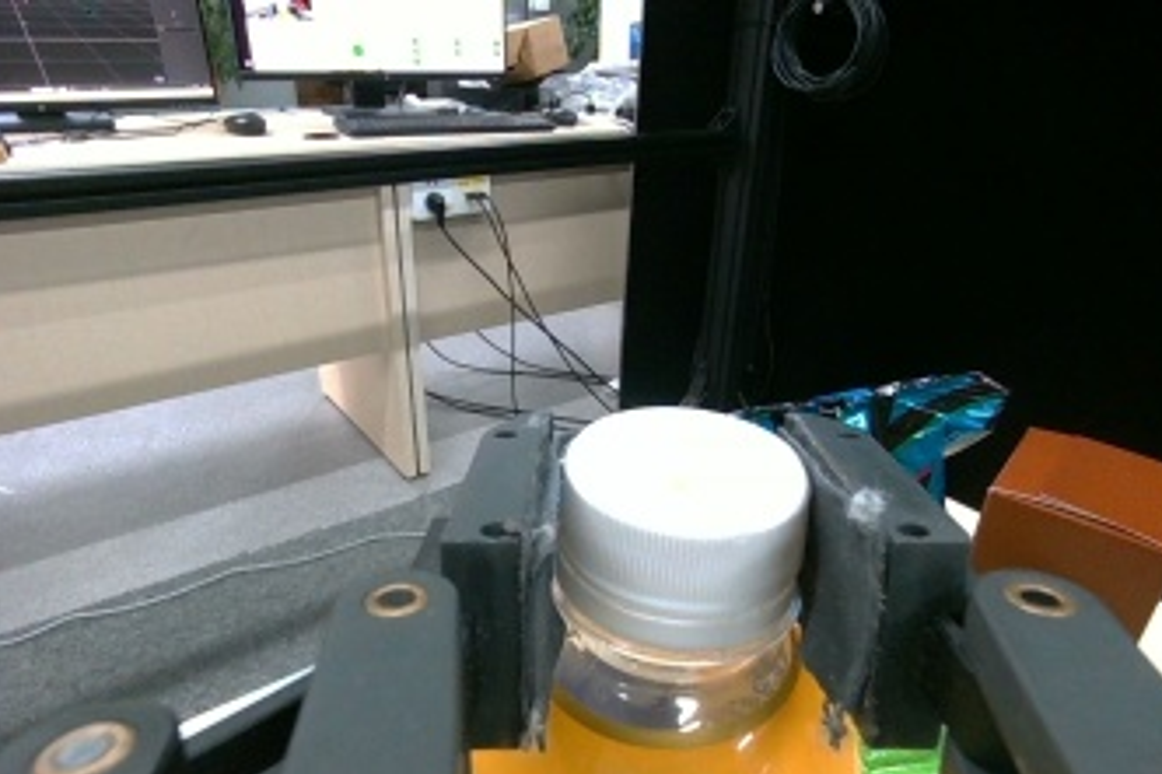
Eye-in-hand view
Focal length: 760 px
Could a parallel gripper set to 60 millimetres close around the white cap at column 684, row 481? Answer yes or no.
Yes
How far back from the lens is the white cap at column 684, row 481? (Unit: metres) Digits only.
0.085
